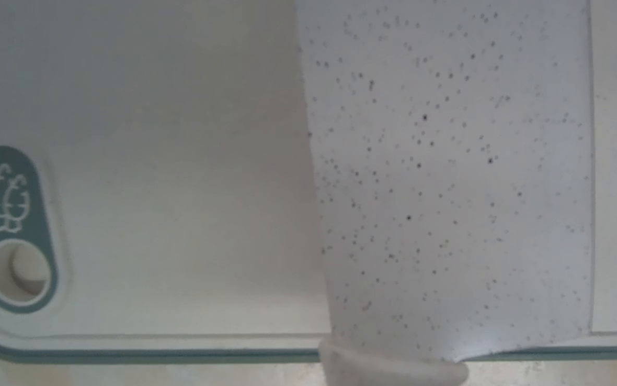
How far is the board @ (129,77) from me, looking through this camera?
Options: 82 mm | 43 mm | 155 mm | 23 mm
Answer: 155 mm
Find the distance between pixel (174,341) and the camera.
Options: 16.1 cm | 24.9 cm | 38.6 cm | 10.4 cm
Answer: 16.1 cm
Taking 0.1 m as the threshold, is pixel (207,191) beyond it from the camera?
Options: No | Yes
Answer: Yes
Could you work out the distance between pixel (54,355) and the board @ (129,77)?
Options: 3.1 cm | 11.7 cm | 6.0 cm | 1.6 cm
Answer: 11.7 cm
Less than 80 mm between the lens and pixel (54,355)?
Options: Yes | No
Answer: No
